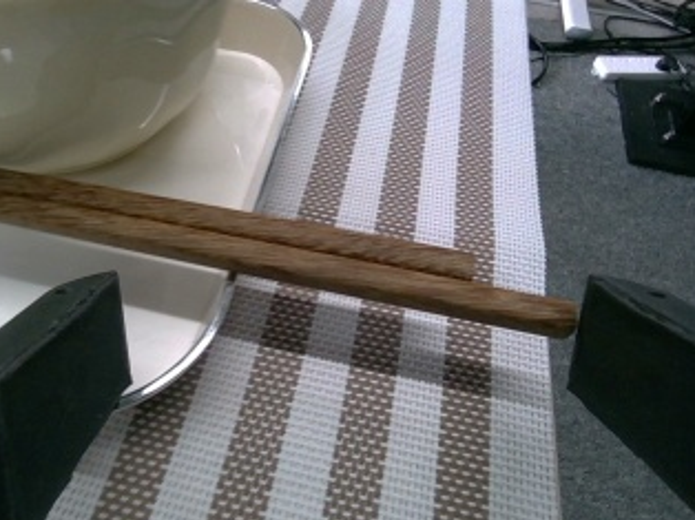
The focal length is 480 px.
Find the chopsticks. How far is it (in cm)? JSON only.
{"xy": [202, 237], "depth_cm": 10.4}
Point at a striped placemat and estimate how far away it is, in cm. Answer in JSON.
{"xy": [412, 142], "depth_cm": 15.7}
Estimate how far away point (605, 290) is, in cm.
8.1
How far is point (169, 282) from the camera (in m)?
0.123
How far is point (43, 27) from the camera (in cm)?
8.4
